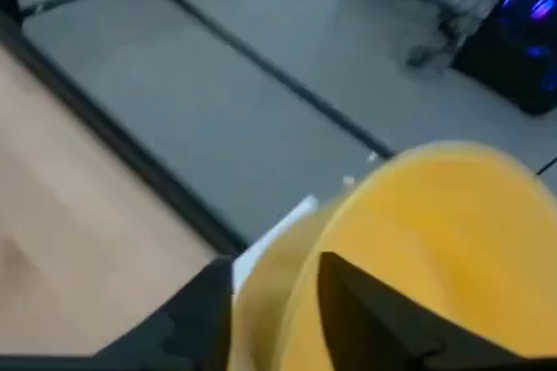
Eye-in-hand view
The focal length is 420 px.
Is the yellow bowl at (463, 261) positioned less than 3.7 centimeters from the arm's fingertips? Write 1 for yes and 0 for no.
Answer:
0
